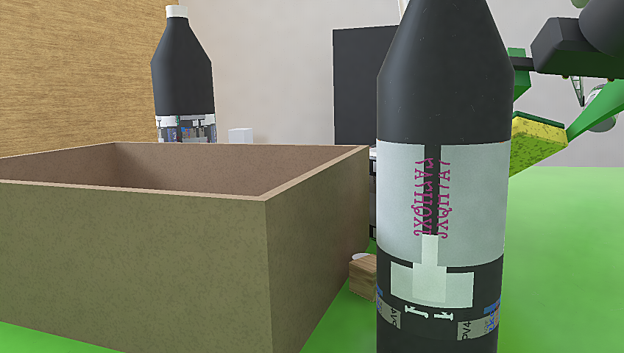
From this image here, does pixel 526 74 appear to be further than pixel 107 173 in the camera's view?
No

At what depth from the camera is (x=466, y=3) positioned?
0.21 meters

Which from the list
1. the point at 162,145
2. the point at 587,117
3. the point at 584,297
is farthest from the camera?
the point at 162,145

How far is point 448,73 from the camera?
201mm

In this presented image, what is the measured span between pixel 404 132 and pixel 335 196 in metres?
0.14

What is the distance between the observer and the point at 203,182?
546mm

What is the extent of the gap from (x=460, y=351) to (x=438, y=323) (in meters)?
0.02

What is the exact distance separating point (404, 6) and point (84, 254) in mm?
697

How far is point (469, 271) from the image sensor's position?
220 mm

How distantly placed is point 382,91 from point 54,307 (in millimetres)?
291

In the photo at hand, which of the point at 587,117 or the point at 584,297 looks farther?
the point at 587,117

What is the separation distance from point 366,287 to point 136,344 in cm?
18.5

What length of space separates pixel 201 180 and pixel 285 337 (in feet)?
1.07

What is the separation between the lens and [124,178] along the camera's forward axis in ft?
1.95

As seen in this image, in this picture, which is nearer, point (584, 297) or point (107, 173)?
point (584, 297)

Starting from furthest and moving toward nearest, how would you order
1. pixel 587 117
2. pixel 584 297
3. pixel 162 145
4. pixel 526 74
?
pixel 162 145, pixel 587 117, pixel 584 297, pixel 526 74

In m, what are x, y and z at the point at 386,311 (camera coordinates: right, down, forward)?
(0.046, 0.083, 0.249)

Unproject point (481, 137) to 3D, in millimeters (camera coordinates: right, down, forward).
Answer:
(86, -20, 207)

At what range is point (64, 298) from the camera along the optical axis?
30.4cm

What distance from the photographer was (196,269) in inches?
9.97

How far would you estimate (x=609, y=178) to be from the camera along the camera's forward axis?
0.81 meters

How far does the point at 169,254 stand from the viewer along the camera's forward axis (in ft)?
0.85

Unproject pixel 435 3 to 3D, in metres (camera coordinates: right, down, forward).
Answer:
(0.064, -0.090, 0.211)
